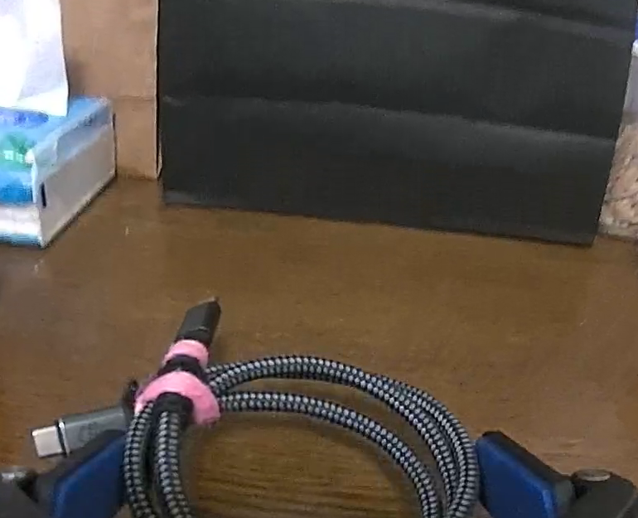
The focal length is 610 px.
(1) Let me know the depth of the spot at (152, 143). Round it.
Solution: 0.38 m
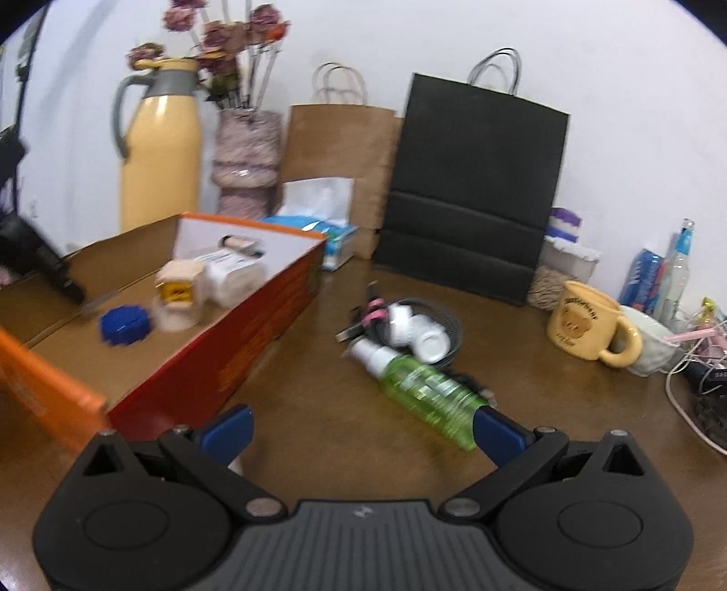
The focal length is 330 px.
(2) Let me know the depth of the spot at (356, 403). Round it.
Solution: 0.25 m
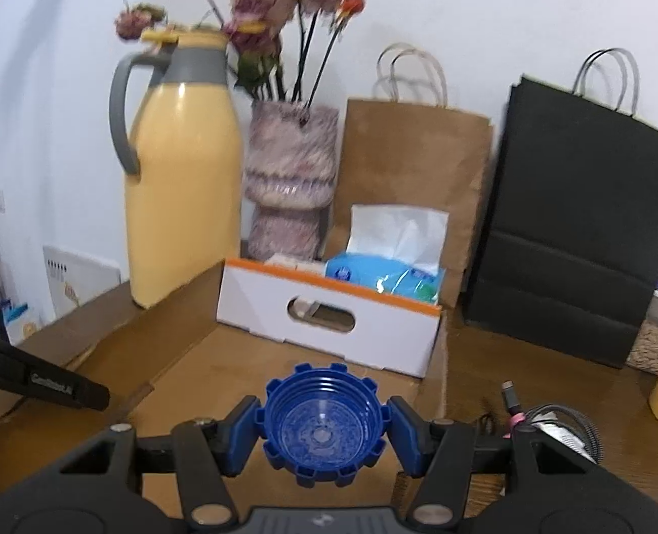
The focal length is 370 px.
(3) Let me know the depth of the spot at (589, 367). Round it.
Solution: 0.40 m
